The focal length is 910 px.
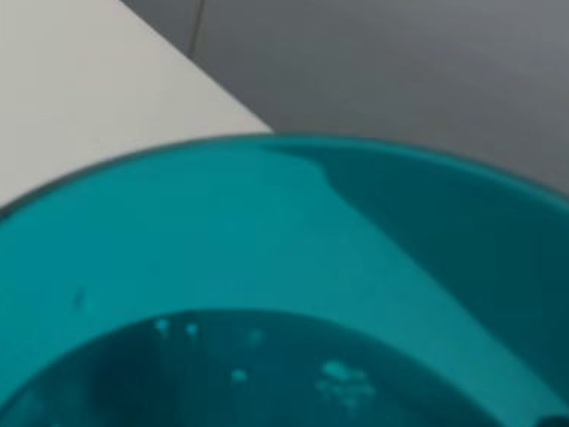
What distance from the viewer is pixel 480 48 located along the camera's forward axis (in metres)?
0.46

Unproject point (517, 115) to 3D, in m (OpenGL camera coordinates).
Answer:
(0.118, 0.049, -0.465)

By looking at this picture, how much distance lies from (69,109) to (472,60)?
0.683 ft

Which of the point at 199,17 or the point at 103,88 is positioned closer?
the point at 103,88

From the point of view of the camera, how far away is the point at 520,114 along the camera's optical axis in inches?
18.23

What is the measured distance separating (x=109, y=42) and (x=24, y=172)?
0.326 feet

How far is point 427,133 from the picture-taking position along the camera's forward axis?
1.659 ft

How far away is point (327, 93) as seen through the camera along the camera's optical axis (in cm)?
54.0

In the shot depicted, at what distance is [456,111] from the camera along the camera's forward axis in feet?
1.60

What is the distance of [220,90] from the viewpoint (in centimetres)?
42.2

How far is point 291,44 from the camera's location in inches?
21.38

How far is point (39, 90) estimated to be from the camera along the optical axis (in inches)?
15.24

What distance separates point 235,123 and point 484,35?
140 millimetres

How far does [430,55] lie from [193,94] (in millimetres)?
141

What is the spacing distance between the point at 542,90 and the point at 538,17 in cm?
3.6

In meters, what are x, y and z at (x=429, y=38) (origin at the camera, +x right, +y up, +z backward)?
(0.076, 0.092, -0.480)

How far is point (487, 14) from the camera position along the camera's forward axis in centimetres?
45.2

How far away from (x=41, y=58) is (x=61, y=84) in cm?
1.8

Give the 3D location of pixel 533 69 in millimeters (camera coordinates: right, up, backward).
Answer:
(121, 70, -448)
